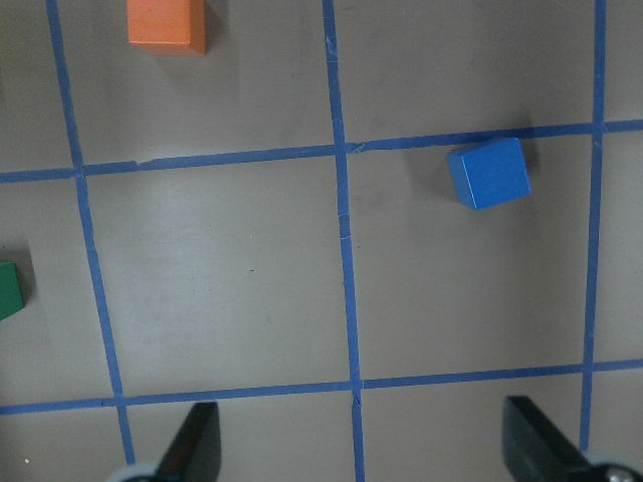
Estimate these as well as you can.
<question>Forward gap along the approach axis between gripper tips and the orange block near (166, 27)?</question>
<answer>about 22.3 centimeters</answer>
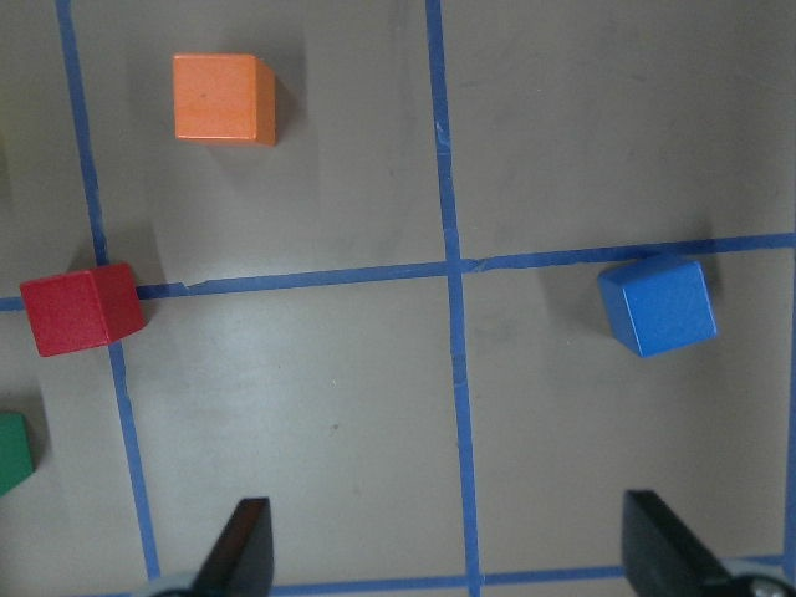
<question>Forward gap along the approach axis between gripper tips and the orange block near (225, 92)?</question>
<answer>about 19.0 centimeters</answer>
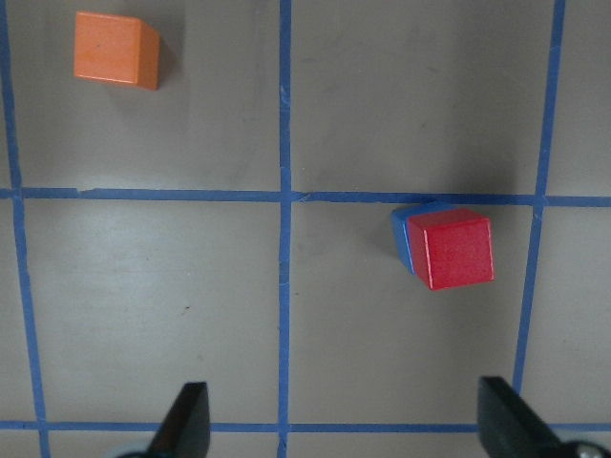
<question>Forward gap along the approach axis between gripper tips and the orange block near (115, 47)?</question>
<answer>about 19.0 centimeters</answer>
